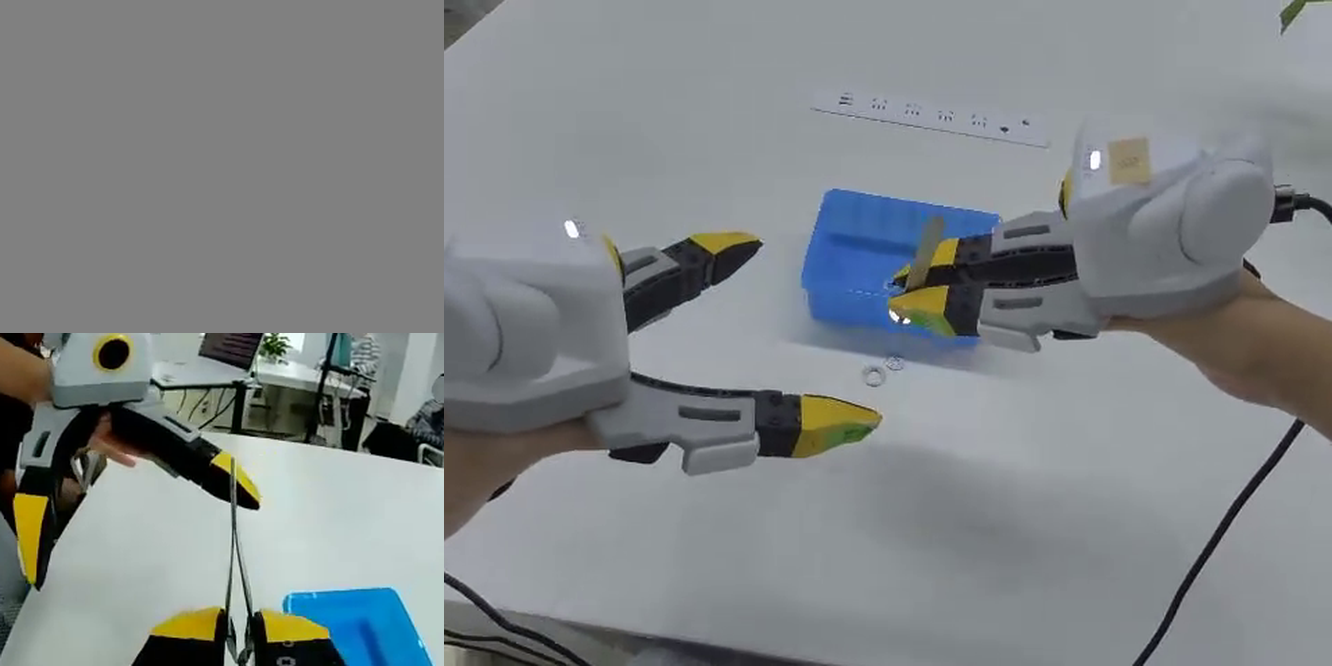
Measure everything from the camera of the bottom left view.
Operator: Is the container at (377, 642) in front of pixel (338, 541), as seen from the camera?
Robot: yep
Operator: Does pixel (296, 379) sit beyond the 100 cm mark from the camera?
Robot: yep
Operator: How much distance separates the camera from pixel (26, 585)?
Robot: approximately 25.3 cm
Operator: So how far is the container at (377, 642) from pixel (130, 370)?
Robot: approximately 33.2 cm
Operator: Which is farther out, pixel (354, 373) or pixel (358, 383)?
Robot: pixel (358, 383)
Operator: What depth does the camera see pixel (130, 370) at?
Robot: approximately 18.1 cm
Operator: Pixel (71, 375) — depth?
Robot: approximately 15.8 cm
